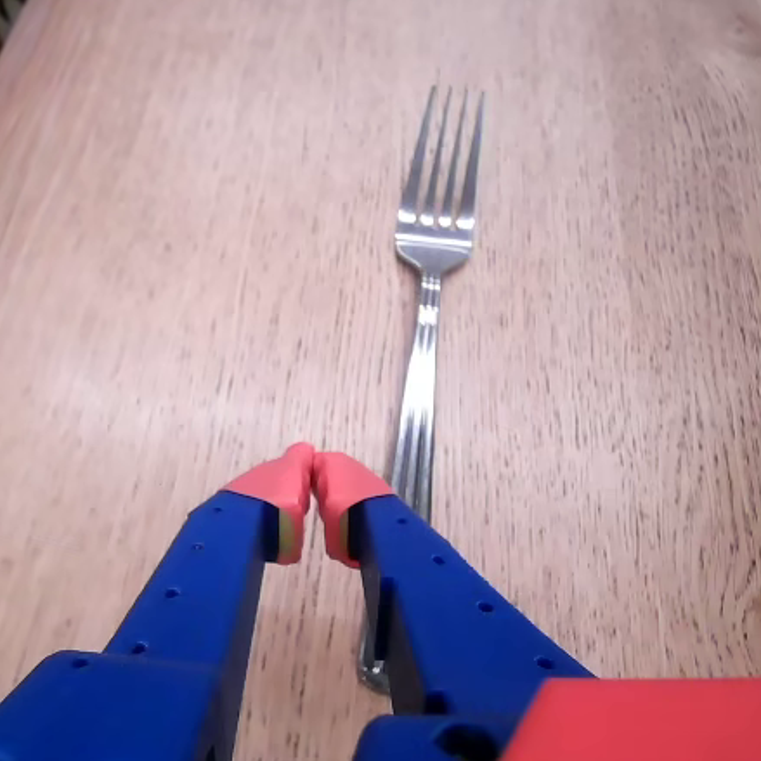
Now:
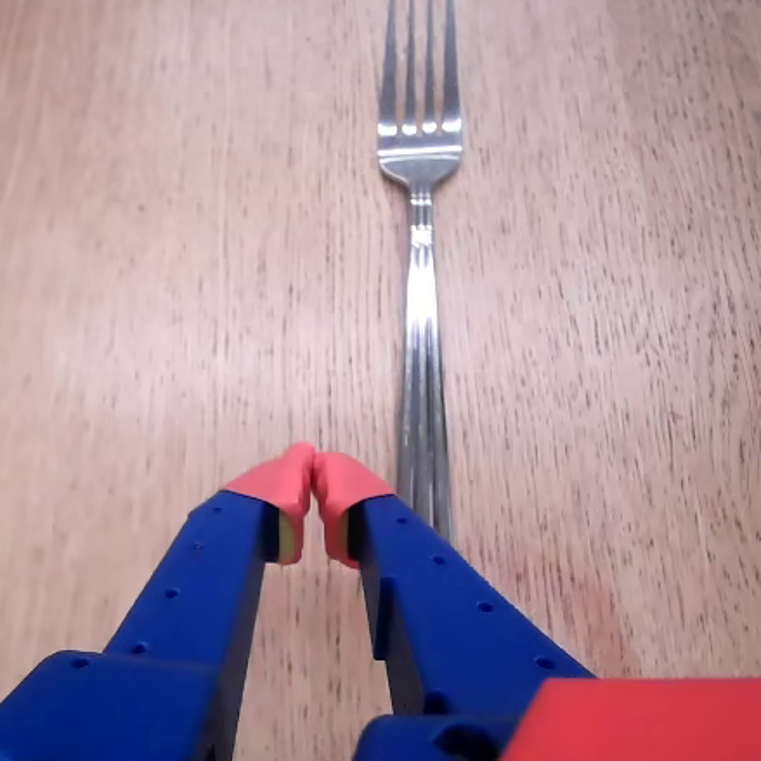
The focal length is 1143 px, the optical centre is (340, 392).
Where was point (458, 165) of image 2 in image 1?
moved
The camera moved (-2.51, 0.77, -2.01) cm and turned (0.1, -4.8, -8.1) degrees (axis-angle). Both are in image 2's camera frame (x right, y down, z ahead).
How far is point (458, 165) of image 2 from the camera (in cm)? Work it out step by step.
In image 1: it moved, so can't triangulate
Depth by eye ≈ 34.2 cm
